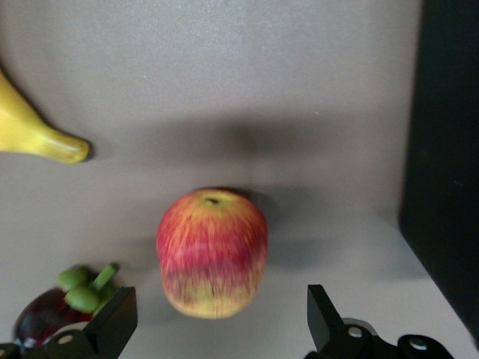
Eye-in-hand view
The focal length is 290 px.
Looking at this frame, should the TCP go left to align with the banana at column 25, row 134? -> yes
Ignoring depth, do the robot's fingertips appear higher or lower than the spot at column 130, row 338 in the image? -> In the image, the robot's fingertips appear higher than the spot at column 130, row 338.
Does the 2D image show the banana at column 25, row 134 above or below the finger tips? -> The banana at column 25, row 134 appears above the finger tips in the 2D image.
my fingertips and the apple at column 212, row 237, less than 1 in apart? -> no
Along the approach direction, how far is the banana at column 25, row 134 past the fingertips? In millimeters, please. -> 11 mm from the fingertips.
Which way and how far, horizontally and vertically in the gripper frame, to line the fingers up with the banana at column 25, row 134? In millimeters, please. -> It's 115 mm left and 90 mm up in the gripper's frame.
